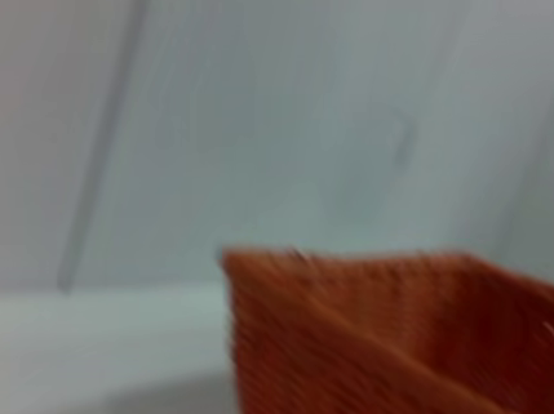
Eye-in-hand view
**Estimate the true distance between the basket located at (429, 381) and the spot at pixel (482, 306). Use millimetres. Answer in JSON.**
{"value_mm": 299}

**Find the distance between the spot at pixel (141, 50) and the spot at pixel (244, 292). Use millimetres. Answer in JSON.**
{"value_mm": 219}

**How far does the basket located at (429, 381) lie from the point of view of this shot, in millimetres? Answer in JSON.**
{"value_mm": 329}

